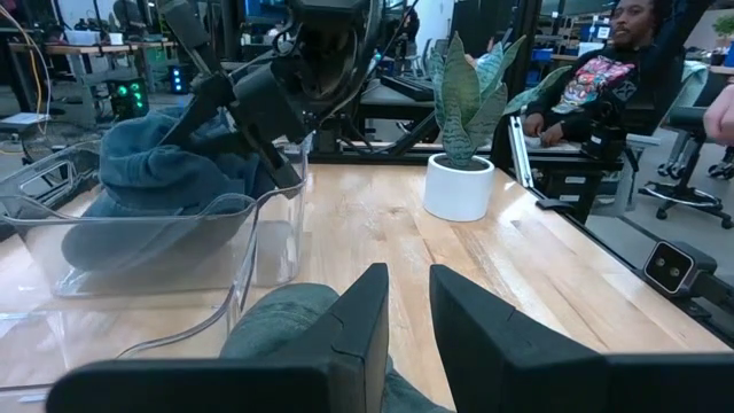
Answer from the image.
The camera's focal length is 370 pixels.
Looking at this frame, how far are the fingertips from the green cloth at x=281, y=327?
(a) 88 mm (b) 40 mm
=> a
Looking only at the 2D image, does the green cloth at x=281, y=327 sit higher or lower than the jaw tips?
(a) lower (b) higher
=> a
